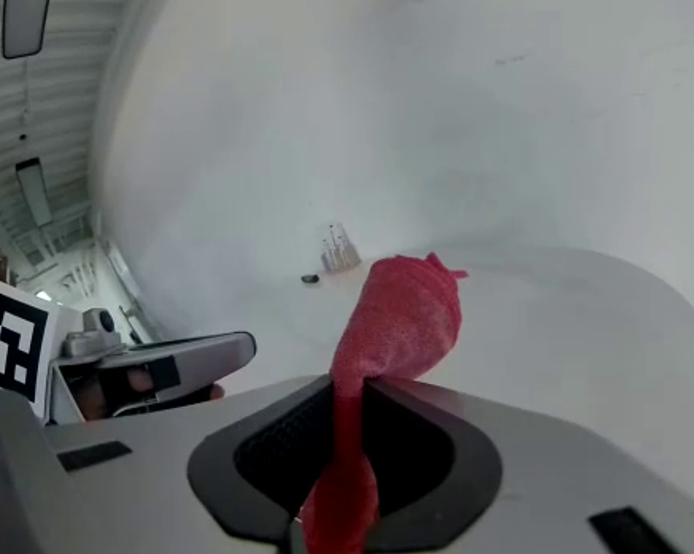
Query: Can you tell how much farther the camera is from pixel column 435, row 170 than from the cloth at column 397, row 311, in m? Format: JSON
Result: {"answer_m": 0.352}
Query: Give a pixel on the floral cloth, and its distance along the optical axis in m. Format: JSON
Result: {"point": null, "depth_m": null}
